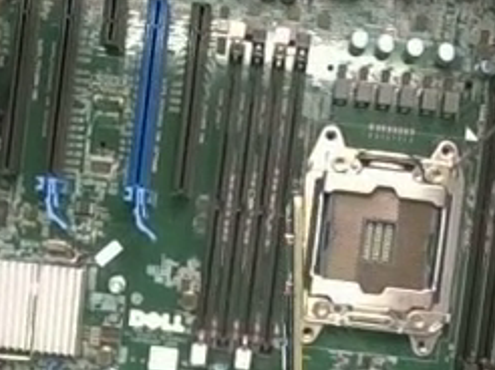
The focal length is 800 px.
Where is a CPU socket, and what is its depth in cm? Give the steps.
Pixel: (381, 206)
Edge pixels: (368, 328), (389, 152)
Span in the image = √((389 - 368)² + (328 - 152)²) = 177 px
True span ≈ 8.4 cm
Distance from the camera = focal length · true span / span in the image = 800 · 8.4 / 177 = 38.0 cm
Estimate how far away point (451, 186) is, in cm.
37.6
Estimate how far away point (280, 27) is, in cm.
35.7
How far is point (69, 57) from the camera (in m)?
0.370
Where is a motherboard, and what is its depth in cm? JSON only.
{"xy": [234, 91], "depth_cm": 37.4}
